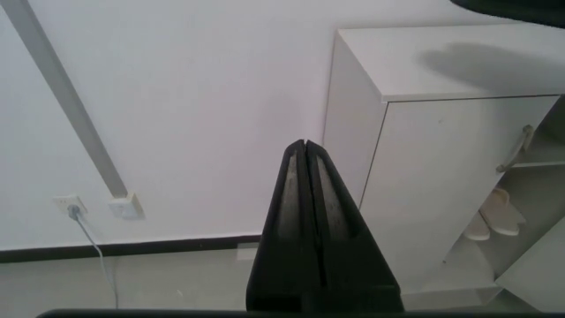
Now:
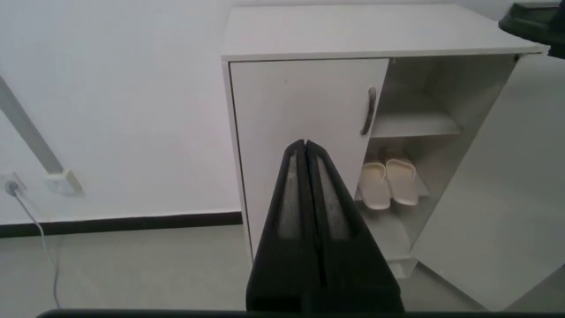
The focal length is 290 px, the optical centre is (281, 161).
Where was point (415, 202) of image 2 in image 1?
[516, 233]
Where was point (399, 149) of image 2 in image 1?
hidden
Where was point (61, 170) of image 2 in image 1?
[126, 194]
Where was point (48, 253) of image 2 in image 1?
[106, 276]
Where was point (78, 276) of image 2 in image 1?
[139, 302]
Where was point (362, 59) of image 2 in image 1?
[531, 96]
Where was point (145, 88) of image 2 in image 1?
[227, 112]
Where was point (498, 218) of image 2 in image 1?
out of view
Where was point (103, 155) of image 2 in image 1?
[172, 179]
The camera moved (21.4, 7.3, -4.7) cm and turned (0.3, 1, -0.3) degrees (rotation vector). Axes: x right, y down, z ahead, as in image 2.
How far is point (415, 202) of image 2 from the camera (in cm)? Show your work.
Match in image 1: (516, 233)
Lens distortion: small
With the camera's turn undone = (516, 233) rotated by (-0.3, -1, 0.3) degrees = (508, 235)
Parallax in x = 508 - 415 = 93 px
Pixels from centre = 508 - 281 = 227 px
Depth = (focal length * move right - pixels from centre * move ahead) / parallax = (290 * 21.4 - 227 * (-4.7)) / 93 = (6206 - (-1066.9)) / 93 = 7272.9 / 93 = 78.2 cm
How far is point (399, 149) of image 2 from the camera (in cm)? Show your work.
Match in image 1: hidden, so can't triangulate
Depth ≈ 95.0 cm
